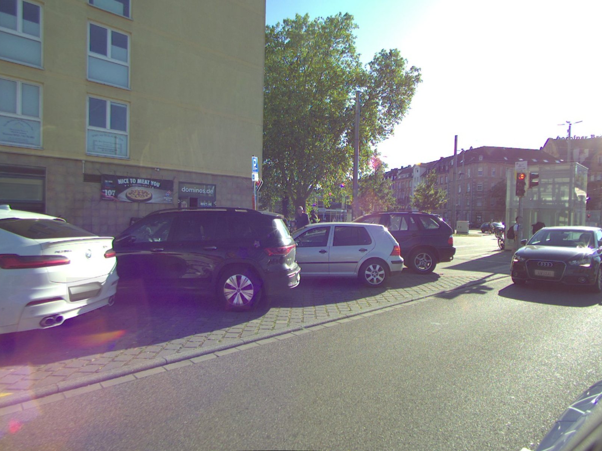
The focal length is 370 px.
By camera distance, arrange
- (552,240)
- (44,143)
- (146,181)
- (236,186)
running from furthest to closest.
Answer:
(236,186), (146,181), (44,143), (552,240)

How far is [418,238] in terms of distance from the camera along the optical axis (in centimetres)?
1073

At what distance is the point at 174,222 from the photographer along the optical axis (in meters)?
6.32

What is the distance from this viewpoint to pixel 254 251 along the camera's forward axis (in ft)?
19.8

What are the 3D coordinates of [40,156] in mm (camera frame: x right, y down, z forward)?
(-9200, -2361, 12686)

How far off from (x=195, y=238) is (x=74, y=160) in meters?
10.2

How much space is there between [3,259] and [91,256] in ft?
3.20

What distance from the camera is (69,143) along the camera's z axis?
1318cm

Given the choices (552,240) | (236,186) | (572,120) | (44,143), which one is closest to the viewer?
(552,240)

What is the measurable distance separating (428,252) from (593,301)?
3953mm

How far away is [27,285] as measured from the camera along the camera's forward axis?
3.68m

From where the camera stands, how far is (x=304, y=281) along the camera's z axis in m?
8.91

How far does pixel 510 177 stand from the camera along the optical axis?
19.8m

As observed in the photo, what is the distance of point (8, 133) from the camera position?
39.6 ft

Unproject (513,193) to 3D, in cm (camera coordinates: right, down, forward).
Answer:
(1080, -159, 1971)

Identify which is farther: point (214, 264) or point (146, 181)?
point (146, 181)

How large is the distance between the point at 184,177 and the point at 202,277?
11.5 metres

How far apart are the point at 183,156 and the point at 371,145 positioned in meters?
31.4

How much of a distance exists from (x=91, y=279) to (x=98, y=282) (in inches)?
15.8

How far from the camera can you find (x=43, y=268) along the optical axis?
12.4 feet

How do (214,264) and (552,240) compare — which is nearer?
(214,264)

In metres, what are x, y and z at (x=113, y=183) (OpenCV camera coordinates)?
(-7.45, -1.61, 14.39)

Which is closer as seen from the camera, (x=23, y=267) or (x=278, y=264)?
(x=23, y=267)
